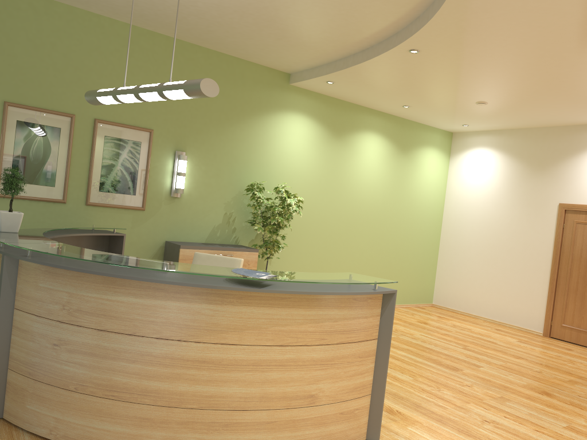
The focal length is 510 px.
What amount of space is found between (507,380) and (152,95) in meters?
4.54

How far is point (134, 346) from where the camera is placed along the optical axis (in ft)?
9.60

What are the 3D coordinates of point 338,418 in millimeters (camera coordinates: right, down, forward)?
(293, 1294, 3312)

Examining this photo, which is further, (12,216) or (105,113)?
(105,113)

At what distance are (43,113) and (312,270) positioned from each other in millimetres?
4315

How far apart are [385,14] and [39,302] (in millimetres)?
3881

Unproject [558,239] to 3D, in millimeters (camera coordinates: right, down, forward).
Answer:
(4152, 310, 7961)

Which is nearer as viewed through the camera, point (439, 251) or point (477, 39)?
point (477, 39)

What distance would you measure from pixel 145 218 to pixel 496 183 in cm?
603

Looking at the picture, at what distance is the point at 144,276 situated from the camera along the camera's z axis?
2906 mm

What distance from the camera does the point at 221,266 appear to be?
4.68m

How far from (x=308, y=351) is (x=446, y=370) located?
2958mm

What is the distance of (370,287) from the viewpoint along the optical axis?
3.49 metres

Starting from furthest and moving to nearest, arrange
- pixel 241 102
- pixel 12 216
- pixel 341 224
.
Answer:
pixel 341 224 > pixel 241 102 > pixel 12 216

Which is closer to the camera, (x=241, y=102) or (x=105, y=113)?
(x=105, y=113)

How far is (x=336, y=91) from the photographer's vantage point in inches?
295

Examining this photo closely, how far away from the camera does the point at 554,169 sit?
26.6 ft

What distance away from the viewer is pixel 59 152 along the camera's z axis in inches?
222

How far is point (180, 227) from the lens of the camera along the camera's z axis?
6558 mm

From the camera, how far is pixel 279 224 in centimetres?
695

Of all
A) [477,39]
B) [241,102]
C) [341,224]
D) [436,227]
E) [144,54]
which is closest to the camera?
[477,39]

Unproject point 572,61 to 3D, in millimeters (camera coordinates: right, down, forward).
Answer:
(2816, -1597, 5122)

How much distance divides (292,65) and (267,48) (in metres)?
0.68
